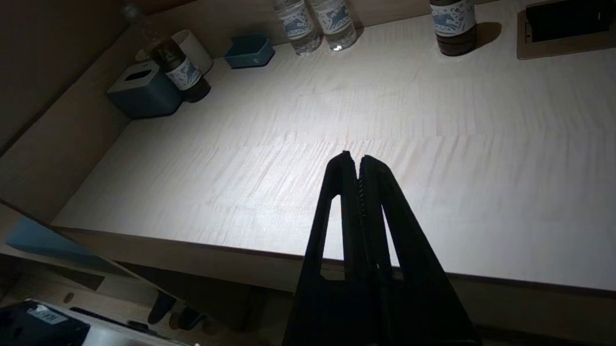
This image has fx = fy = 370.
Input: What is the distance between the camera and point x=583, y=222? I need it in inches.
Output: 14.0 inches
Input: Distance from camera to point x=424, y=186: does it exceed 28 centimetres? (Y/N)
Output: Y
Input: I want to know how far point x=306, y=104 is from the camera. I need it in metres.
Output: 0.690 metres
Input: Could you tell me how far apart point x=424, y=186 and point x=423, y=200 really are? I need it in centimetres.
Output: 2.1 centimetres
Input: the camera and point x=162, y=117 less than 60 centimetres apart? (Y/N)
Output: N
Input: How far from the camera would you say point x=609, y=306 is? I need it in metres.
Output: 0.326 metres
